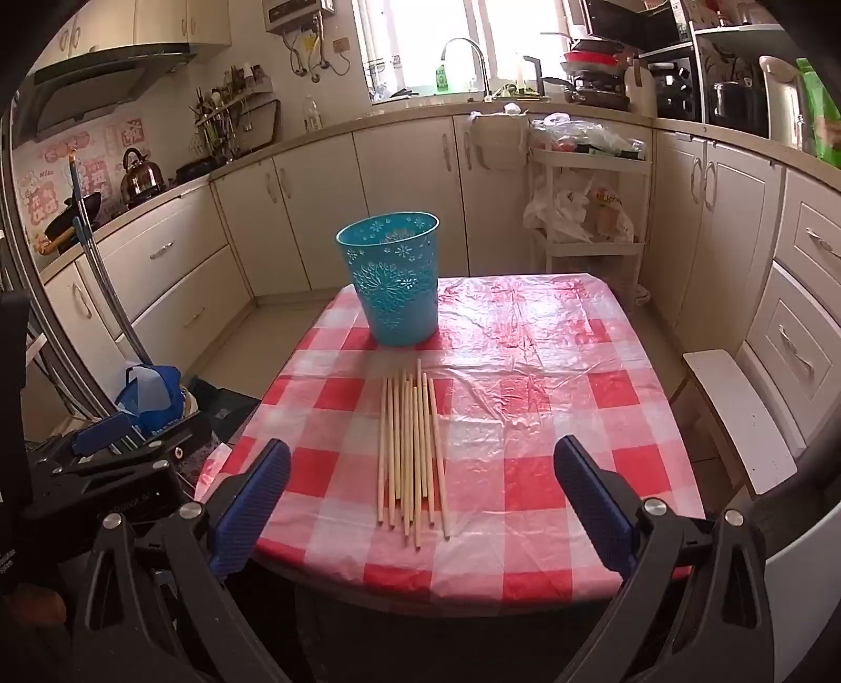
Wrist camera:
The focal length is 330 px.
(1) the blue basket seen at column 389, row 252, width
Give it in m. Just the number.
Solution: 0.110
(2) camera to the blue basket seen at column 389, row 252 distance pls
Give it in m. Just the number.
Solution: 0.359
